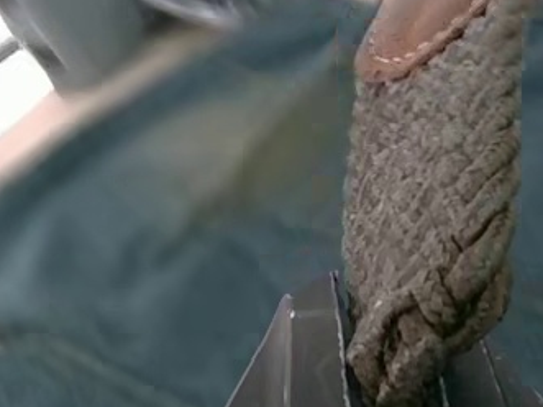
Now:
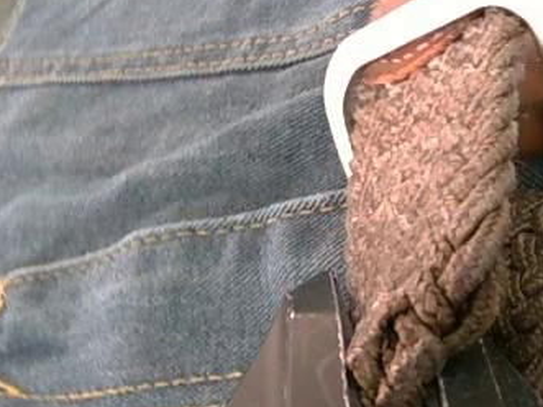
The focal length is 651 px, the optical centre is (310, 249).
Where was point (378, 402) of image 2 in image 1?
moved
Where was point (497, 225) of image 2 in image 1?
moved
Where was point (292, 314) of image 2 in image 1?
on the gripper
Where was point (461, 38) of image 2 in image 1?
moved
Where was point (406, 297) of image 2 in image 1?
moved
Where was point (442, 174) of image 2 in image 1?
moved
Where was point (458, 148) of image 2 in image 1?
moved
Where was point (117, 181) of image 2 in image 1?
hidden
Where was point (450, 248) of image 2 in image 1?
moved
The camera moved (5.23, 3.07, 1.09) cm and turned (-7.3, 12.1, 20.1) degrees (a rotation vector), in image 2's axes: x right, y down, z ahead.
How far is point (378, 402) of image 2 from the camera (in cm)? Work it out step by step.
Same point in image 1: it moved, so can't triangulate
Estimated depth ≈ 6.5 cm
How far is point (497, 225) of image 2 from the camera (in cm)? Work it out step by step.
Same point in image 1: it moved, so can't triangulate
Estimated depth ≈ 6.6 cm
